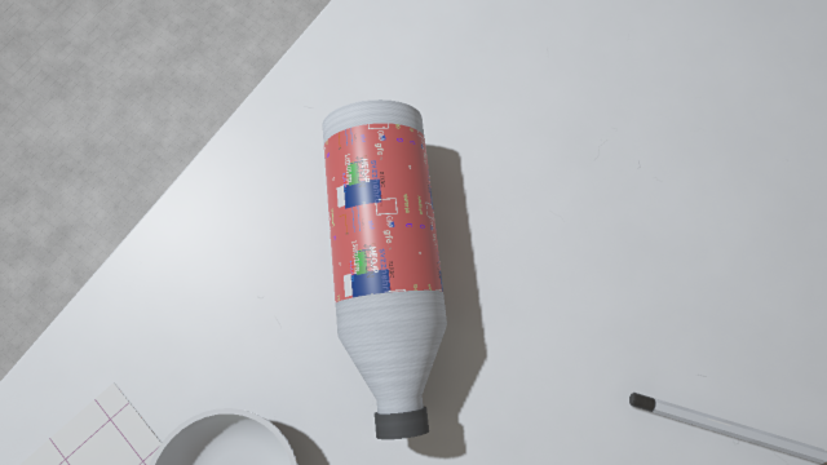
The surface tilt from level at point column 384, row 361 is 30 deg.
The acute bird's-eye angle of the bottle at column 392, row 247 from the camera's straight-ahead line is 7 deg.
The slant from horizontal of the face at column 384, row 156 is 11 deg.
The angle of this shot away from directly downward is 13 deg.
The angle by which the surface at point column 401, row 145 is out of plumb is 59 deg.
